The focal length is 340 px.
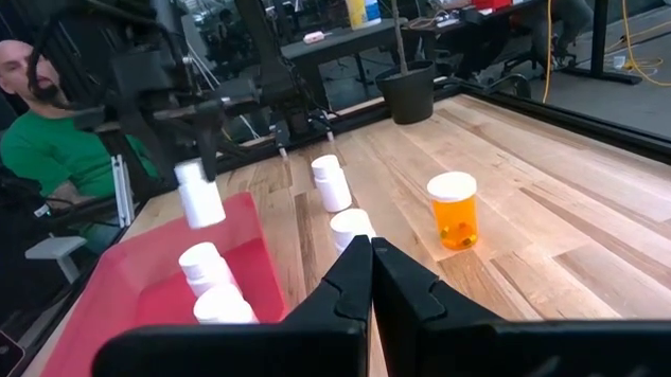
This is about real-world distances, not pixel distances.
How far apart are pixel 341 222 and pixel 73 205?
0.774m

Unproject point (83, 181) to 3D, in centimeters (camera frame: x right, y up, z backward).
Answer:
(-99.0, 2.7, -135.4)

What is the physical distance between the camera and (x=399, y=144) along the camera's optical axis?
615mm

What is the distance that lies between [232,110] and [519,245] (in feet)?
1.093

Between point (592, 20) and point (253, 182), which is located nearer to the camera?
point (253, 182)

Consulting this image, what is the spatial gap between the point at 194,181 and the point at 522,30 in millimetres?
3416

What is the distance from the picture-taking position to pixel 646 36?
336.7 cm

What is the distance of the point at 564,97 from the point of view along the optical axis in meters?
2.858

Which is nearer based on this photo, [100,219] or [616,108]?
[100,219]

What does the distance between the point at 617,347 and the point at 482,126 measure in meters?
0.600

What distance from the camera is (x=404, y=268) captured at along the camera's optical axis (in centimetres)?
8.0

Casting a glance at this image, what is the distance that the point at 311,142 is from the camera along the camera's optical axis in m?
0.753

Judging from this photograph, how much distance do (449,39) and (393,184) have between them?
2.684m

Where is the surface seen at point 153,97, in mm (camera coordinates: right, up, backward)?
(-170, 84, -321)

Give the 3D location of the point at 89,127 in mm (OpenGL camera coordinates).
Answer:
(-247, 61, -347)

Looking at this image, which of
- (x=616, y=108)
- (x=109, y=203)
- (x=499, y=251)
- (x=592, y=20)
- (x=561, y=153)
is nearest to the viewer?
(x=499, y=251)

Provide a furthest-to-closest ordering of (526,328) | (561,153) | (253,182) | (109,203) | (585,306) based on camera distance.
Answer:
(109,203) > (253,182) > (561,153) > (585,306) > (526,328)

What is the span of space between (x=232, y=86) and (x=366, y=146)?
329mm

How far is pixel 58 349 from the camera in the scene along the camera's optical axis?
282mm

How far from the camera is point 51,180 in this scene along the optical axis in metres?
1.289

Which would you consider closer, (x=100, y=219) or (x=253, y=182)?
(x=253, y=182)

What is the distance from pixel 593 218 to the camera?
1.048ft

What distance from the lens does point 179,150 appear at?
0.352 m
